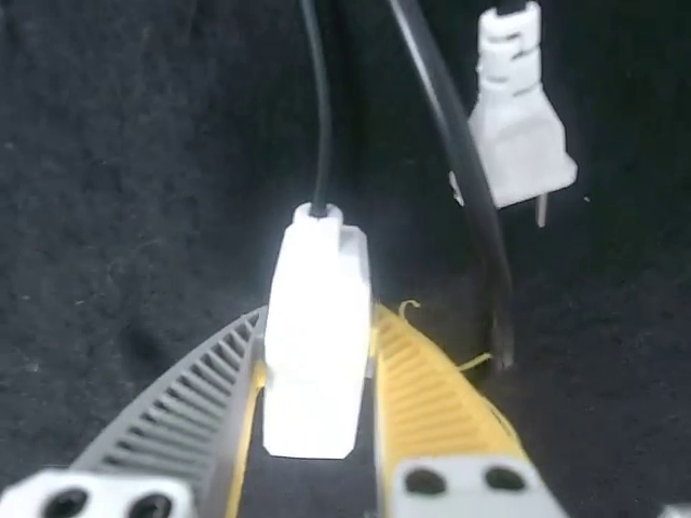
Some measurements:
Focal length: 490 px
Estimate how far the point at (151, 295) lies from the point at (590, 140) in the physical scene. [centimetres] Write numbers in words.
twelve centimetres
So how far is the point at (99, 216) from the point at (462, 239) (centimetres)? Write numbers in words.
nine centimetres
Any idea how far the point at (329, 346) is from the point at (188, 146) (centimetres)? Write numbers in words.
six centimetres
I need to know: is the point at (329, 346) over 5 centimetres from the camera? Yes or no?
yes
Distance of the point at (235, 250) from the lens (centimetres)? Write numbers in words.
thirteen centimetres
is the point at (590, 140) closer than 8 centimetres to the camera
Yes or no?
no
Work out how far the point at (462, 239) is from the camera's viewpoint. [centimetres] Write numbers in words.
thirteen centimetres
